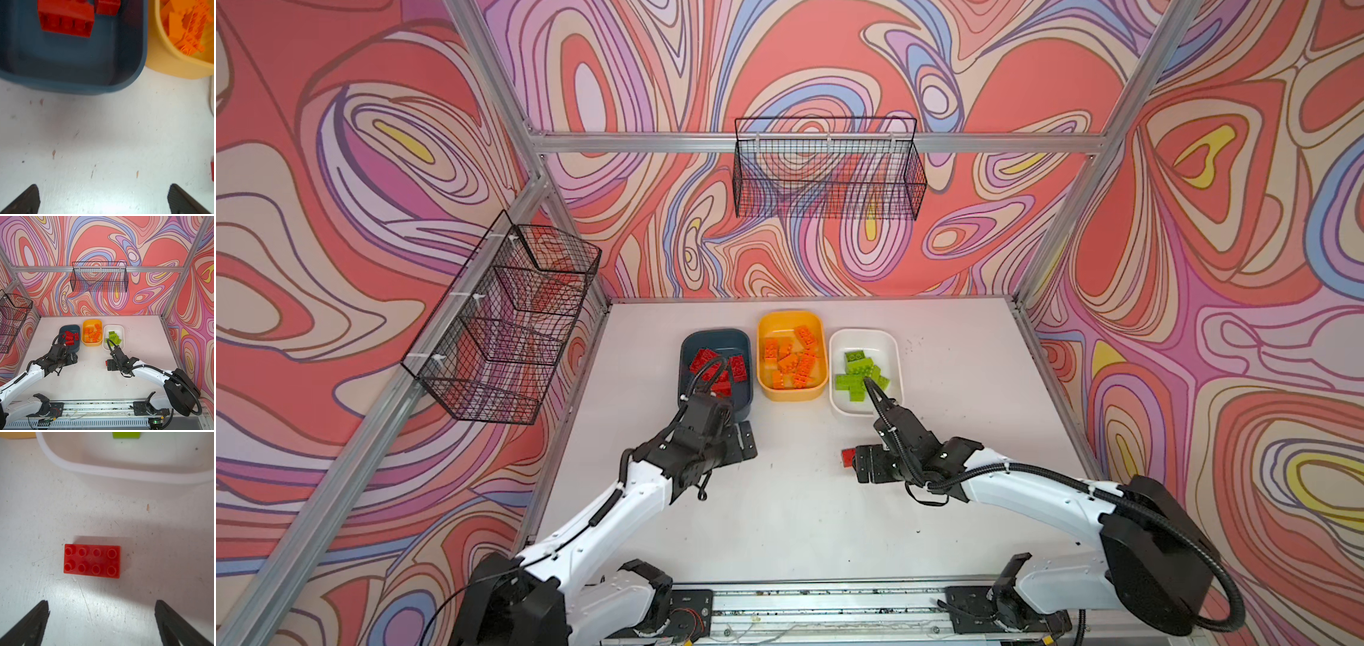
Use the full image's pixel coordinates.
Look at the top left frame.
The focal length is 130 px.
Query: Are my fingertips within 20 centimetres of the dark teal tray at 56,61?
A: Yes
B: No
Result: A
